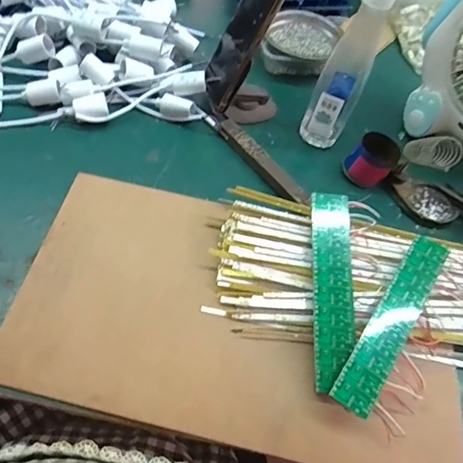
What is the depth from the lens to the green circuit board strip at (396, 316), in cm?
39.2
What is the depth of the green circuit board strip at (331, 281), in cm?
40.8
